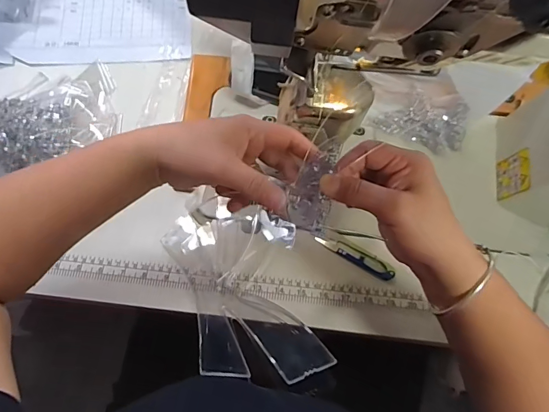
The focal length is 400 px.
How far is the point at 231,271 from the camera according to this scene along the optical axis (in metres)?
0.466

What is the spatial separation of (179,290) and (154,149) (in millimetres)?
210

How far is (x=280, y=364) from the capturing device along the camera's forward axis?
1.452 feet

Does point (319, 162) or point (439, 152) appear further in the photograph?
point (439, 152)

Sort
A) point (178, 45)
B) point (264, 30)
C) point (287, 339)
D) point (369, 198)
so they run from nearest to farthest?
point (264, 30)
point (369, 198)
point (287, 339)
point (178, 45)

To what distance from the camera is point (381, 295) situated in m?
0.474

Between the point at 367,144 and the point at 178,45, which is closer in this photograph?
the point at 367,144

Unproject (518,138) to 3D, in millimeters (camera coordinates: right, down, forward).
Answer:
(281, -78, 487)

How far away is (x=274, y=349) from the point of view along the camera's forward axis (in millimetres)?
446

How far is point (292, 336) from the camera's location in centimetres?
45.0

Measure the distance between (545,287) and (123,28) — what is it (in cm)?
64.8

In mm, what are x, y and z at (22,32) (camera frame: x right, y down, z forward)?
(-365, -251, 559)

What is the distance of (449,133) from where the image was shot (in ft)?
1.703

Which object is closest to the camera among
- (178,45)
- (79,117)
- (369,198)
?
(369,198)

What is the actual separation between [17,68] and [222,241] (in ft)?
1.258

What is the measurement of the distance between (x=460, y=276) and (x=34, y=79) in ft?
1.826

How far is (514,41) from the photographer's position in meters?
0.206

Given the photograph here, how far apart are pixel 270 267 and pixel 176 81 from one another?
0.288m

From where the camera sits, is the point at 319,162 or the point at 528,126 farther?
the point at 528,126

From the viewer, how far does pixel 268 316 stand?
44.9 cm

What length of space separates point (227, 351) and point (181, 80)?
36.1 cm

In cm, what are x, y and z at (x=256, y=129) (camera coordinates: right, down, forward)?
(-1.5, -6.0, 31.5)

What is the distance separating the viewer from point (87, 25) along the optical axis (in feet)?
1.901
